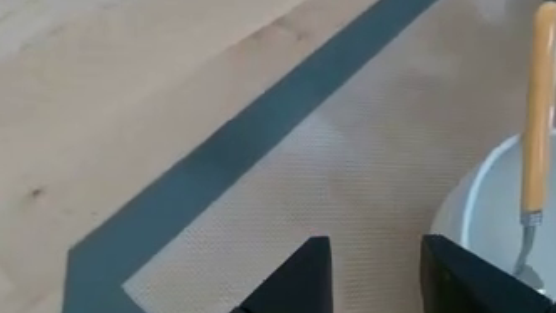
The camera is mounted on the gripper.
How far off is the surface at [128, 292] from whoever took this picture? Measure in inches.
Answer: approx. 9.1 inches
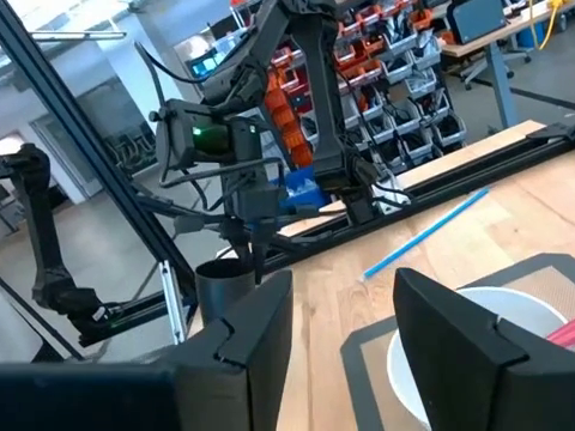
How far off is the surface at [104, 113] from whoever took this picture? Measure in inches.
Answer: approx. 203.7 inches
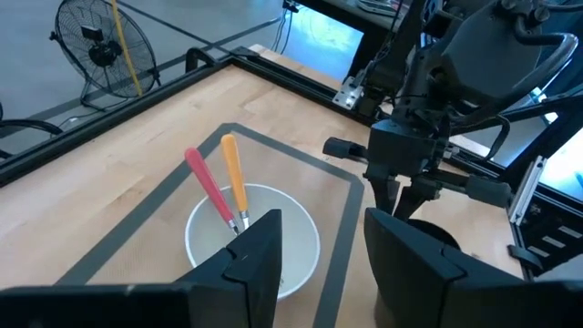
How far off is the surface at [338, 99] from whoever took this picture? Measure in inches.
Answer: approx. 28.8 inches
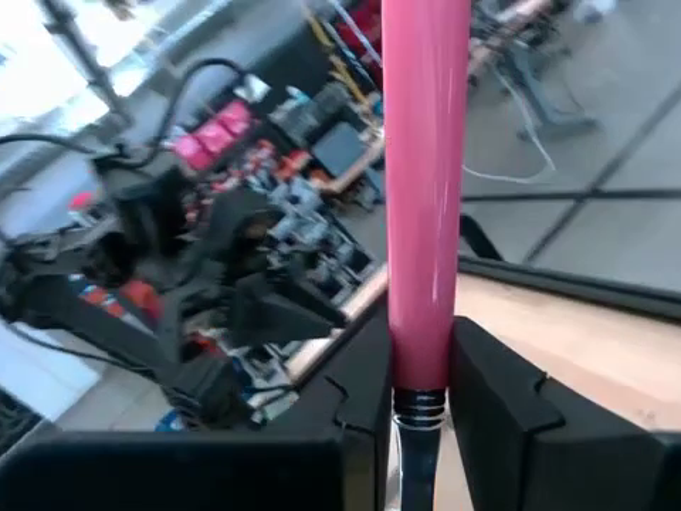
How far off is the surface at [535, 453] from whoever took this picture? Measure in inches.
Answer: approx. 2.2 inches
